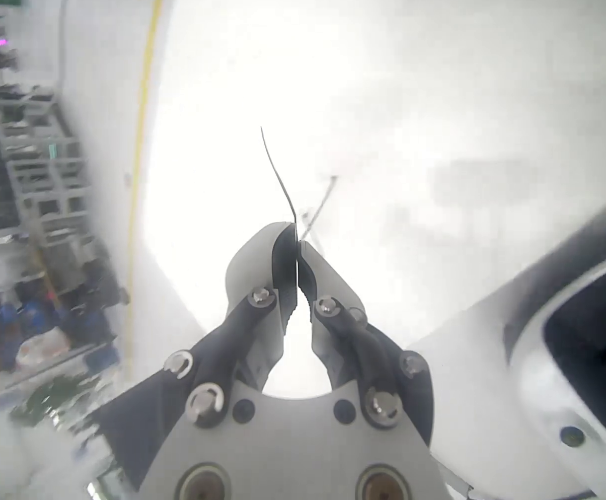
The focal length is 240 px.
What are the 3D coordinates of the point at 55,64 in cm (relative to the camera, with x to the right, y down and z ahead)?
(-330.4, -247.4, 270.0)

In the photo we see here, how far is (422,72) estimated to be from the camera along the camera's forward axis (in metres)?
0.20

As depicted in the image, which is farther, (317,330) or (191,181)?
(191,181)

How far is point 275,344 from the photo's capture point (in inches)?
3.61

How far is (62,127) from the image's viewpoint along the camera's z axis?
3.07 m

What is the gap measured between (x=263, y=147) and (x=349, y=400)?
322mm

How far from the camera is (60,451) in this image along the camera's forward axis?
334.7 cm

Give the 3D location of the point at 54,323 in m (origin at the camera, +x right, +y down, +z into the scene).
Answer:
(-3.403, 1.011, 2.970)

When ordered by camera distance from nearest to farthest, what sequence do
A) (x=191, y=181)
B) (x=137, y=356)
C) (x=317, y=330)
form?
1. (x=317, y=330)
2. (x=191, y=181)
3. (x=137, y=356)

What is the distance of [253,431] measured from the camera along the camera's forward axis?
5.5 centimetres

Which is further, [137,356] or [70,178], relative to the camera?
[137,356]

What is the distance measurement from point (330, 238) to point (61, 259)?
447.4cm

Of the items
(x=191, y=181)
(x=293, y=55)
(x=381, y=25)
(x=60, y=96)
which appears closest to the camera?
(x=381, y=25)

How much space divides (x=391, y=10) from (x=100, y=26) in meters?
3.06

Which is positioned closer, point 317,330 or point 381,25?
point 317,330

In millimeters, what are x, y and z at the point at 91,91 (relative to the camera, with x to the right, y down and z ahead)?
(-2197, -1644, 2222)

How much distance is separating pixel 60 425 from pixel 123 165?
14.616 feet

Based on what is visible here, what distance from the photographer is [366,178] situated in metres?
0.25

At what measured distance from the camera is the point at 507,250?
19.8cm

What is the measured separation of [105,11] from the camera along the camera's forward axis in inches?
67.91

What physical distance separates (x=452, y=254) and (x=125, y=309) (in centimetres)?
443.4

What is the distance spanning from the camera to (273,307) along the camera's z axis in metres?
0.09

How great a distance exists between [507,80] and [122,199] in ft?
10.15
